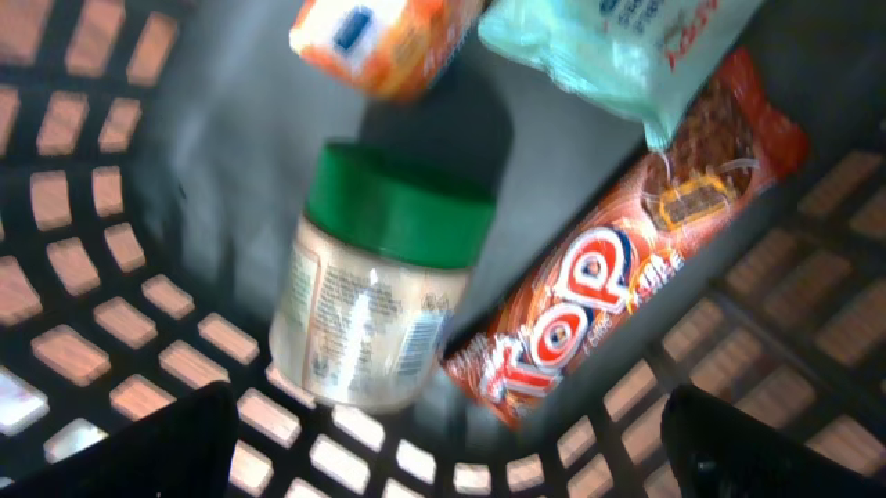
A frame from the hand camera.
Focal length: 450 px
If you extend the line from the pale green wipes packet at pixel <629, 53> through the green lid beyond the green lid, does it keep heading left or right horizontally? Left.
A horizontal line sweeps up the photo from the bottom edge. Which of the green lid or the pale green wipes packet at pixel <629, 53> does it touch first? The green lid.
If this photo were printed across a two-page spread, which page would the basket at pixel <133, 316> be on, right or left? Left.
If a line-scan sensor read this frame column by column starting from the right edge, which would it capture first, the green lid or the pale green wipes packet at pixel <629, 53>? The pale green wipes packet.
